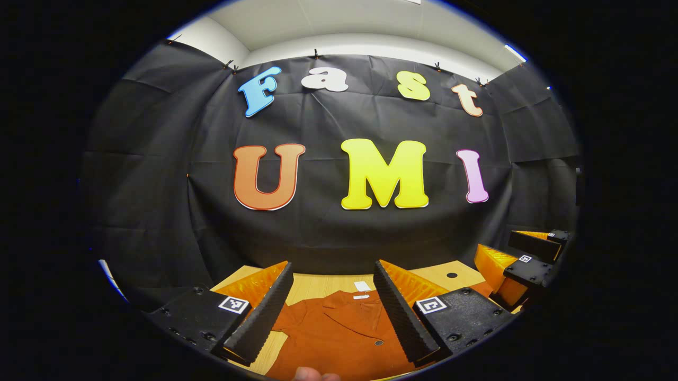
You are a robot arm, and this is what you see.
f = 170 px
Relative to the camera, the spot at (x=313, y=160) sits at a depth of sixty-four centimetres.
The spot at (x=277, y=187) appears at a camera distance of sixty-three centimetres.
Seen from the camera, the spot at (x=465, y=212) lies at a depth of sixty-two centimetres.
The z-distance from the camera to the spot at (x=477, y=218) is sixty-two centimetres.
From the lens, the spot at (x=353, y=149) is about sixty-four centimetres away.
